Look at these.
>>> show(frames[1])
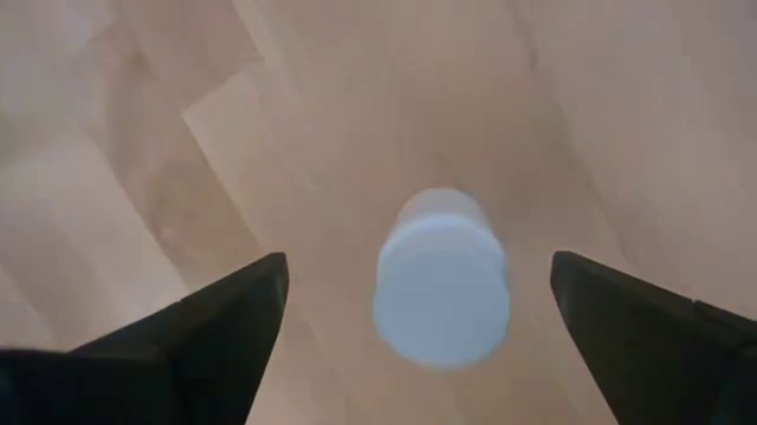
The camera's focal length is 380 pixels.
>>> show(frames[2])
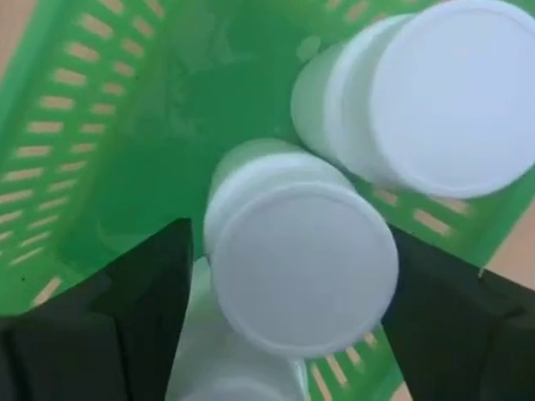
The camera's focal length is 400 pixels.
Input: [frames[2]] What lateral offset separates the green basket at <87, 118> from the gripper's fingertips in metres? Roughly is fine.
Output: 0.06 to the left
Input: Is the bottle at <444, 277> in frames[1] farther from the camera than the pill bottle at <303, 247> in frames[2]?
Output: Yes.
